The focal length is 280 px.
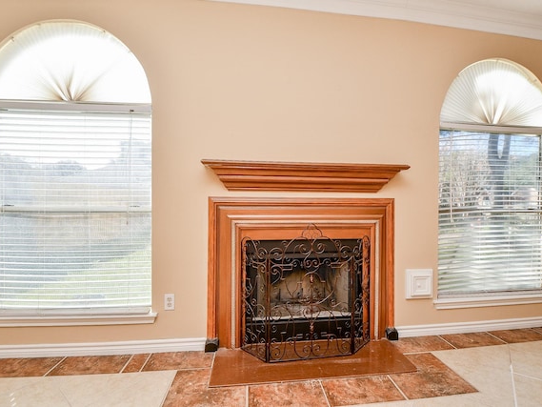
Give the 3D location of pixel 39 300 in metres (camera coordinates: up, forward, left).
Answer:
(-0.69, 2.03, 1.64)

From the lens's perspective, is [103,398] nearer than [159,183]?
Yes

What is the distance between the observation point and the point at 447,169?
2272 mm

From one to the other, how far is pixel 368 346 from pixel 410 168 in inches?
55.2

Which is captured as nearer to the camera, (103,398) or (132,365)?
(103,398)

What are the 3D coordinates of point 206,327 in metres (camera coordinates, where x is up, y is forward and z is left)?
(-0.91, 2.05, 0.47)

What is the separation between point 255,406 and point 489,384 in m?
1.39

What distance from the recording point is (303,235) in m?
2.08

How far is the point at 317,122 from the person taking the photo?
2105mm

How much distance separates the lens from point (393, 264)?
2.17 m

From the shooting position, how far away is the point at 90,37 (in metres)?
2.01

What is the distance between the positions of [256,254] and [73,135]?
155 cm

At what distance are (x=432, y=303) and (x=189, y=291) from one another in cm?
194

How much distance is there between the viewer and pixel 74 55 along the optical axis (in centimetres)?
200

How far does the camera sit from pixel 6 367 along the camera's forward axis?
6.13ft

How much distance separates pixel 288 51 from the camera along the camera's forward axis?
2.07m

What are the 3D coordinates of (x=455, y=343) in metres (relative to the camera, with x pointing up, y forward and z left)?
(-1.08, 2.09, -1.43)

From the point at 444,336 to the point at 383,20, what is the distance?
256cm

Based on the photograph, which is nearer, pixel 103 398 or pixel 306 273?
pixel 103 398

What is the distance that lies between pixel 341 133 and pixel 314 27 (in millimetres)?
824

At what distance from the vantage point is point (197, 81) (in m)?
2.02
